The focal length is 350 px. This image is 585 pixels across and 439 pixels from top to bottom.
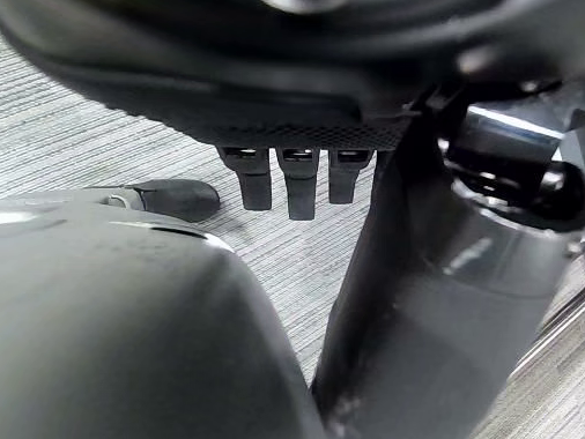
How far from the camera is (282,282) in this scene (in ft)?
2.121

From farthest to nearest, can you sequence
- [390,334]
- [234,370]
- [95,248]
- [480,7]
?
[95,248] → [234,370] → [390,334] → [480,7]

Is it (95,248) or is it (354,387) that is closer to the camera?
(354,387)

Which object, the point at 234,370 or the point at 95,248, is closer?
the point at 234,370

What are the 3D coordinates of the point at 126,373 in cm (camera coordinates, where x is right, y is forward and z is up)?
(-3.7, 8.7, -3.5)

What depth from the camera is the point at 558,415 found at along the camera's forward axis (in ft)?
2.822

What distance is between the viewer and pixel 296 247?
2.128 ft

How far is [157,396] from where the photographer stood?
0.082 meters

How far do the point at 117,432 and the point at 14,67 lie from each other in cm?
61.4

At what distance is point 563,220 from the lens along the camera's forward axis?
5.0 cm

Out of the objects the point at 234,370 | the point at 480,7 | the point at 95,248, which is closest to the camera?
the point at 480,7

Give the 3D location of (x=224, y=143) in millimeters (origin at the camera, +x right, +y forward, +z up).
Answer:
(-17, 95, 20)

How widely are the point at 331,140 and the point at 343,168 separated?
47 mm

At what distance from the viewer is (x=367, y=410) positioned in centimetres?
7.6

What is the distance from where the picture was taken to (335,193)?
15.9cm

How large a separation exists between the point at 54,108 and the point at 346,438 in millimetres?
607

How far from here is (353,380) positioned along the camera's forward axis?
0.076m

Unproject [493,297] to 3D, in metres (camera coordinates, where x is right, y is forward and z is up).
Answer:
(0.034, 0.057, -0.013)

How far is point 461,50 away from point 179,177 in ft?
1.905

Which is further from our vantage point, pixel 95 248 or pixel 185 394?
pixel 95 248

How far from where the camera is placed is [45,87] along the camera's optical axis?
535mm

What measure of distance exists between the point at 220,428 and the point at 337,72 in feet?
0.243

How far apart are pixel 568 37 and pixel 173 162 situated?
58.9cm
